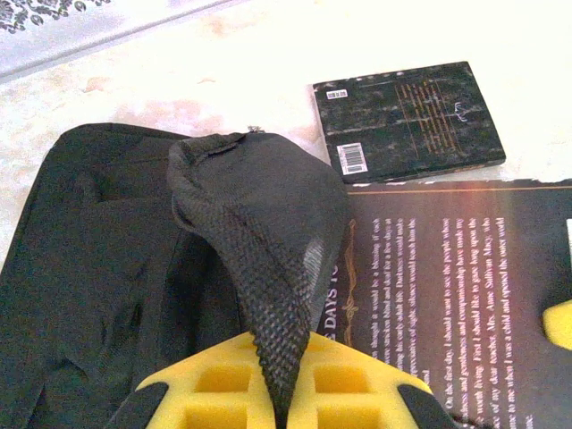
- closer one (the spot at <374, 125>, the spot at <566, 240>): spot at <566, 240>
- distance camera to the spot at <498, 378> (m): 0.160
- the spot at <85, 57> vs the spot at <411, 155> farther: spot at <85, 57>
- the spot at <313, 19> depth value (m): 0.510
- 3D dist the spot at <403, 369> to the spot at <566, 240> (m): 0.099
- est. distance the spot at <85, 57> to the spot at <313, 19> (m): 0.334
